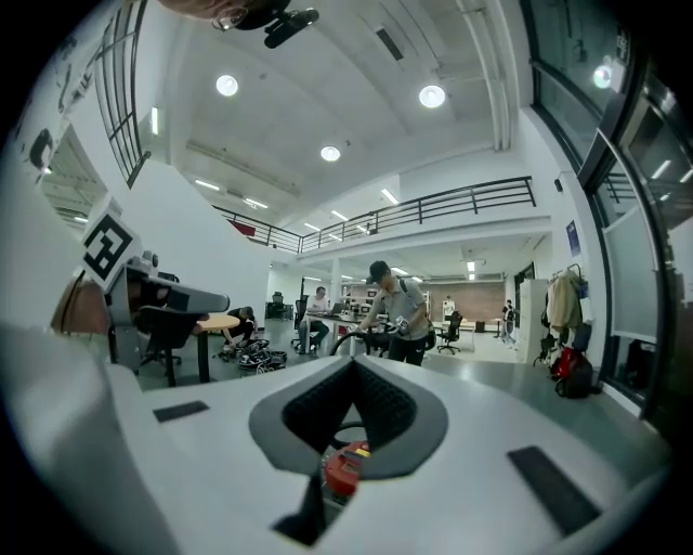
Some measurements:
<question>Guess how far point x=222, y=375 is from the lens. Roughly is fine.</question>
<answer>Approximately 151 cm</answer>
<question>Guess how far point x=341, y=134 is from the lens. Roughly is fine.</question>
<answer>Approximately 430 cm</answer>
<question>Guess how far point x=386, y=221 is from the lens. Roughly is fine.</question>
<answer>Approximately 461 cm</answer>
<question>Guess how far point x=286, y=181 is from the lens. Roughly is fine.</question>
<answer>Approximately 647 cm</answer>
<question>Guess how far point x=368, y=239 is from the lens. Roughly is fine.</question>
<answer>Approximately 452 cm</answer>
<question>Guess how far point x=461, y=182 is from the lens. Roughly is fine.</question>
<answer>Approximately 334 cm</answer>
